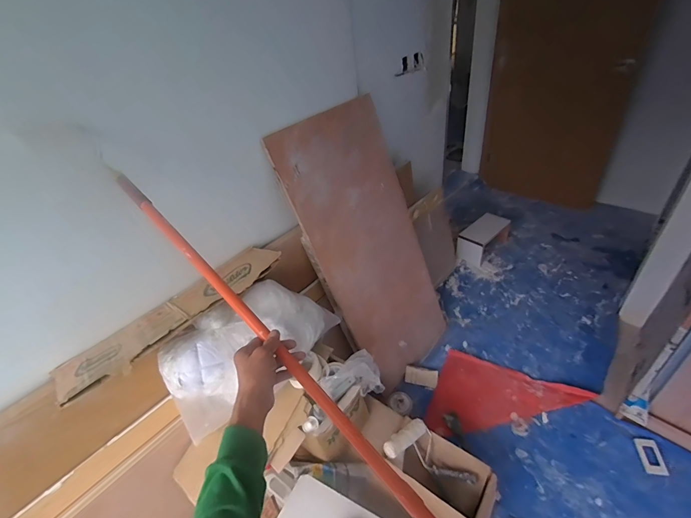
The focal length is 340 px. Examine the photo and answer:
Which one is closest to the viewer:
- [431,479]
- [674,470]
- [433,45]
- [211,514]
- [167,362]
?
[211,514]

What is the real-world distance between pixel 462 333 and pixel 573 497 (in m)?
0.79

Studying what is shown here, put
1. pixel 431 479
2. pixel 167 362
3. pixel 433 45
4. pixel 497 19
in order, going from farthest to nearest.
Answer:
pixel 497 19 > pixel 433 45 > pixel 431 479 > pixel 167 362

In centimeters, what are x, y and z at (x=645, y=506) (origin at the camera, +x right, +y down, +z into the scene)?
(110.3, 90.7, 125.1)

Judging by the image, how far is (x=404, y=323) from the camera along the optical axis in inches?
67.27

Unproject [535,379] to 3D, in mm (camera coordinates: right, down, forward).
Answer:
(911, 577, 1631)

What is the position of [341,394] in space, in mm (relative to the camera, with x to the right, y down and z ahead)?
(-10, 422, 1074)

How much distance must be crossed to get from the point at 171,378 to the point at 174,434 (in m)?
0.31

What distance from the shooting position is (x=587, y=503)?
4.166 ft

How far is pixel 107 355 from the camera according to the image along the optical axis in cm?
92.7

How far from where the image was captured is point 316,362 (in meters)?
1.11

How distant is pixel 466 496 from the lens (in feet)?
3.80

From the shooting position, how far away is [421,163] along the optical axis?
80.53 inches

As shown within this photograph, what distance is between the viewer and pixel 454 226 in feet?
8.11

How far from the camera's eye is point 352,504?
1010 mm

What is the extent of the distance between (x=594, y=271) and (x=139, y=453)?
250.3 centimetres

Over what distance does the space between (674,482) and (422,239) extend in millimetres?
1420

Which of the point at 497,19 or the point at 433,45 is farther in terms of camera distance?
the point at 497,19

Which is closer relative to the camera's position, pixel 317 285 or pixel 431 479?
pixel 431 479

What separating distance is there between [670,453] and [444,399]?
860mm

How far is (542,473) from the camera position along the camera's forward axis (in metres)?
1.35

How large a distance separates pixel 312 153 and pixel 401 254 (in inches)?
25.67

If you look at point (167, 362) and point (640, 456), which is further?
point (640, 456)
